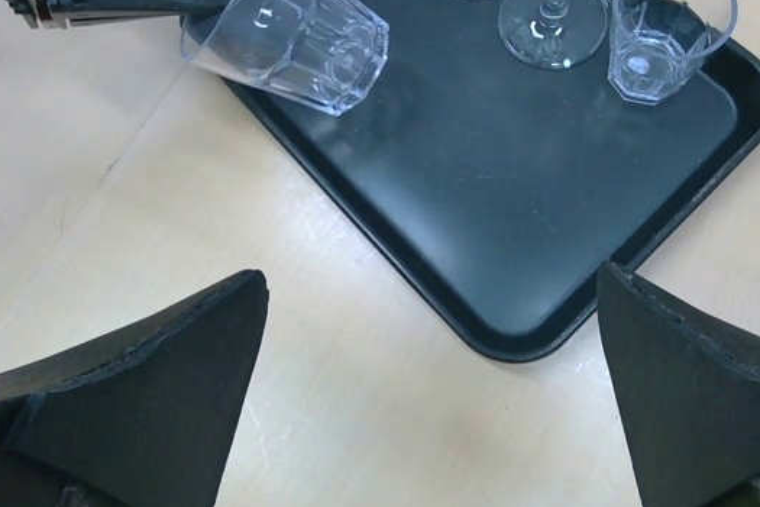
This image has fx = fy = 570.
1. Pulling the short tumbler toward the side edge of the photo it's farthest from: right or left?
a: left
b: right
a
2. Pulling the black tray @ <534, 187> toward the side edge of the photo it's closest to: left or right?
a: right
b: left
a
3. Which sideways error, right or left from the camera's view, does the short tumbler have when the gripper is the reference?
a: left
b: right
b
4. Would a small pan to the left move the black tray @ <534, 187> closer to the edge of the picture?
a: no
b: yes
b
